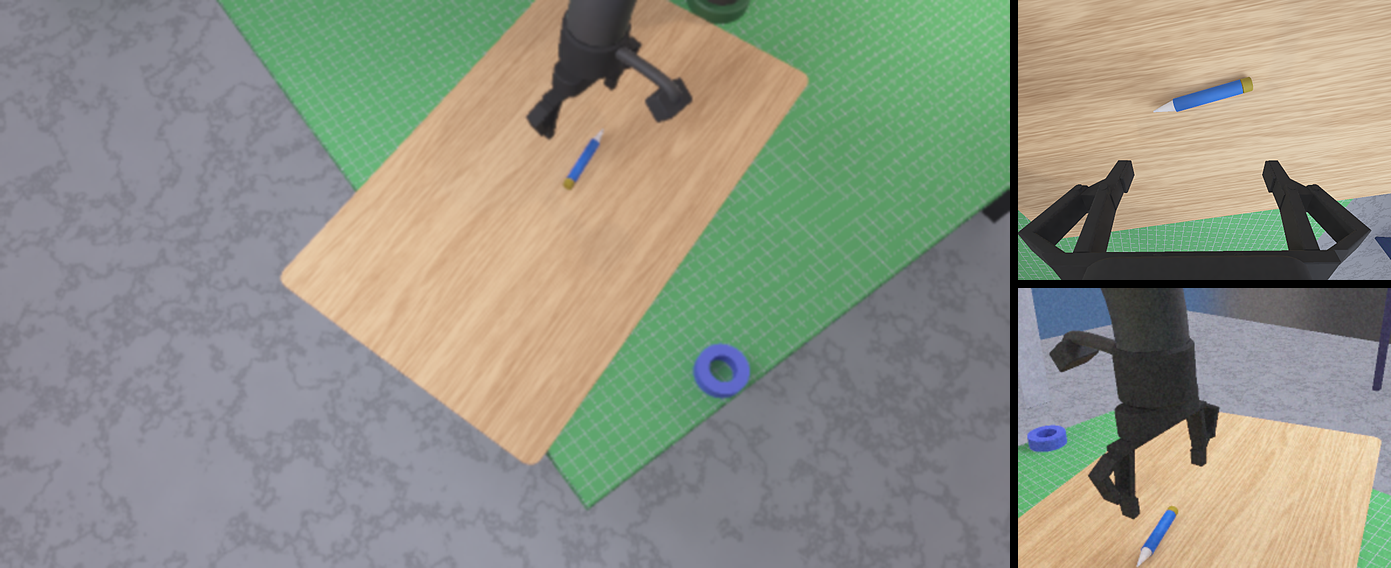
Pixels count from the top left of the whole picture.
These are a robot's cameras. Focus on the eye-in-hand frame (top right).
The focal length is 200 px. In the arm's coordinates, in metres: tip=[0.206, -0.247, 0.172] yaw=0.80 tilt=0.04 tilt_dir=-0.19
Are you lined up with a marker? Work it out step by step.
Marker: at (1208, 96)
Spot straight below the gripper: (1197, 115)
Error right in the picture ≈ 0.010 m
Error up in the picture ≈ 0.028 m
Picture right, in the arm's axes = (cos(yaw), sin(yaw)) = (cos(0.80), sin(0.80)) = (0.697, 0.717)
Picture up, in the arm's axes = (-sin(yaw), cos(yaw)) = (-0.717, 0.697)
Move = error right × picture right + error up × picture up = 0.010 × (0.697, 0.717) + 0.028 × (-0.717, 0.697) = (-0.013, 0.027) m
Target = tip + move = (0.206, -0.247) + (-0.013, 0.027) = (0.193, -0.220) m
Distance to move = √((-0.013)² + 0.027²) = 0.030 m
Lined up (within 0.02 m)? 0.030 ≥ 0.02, so no
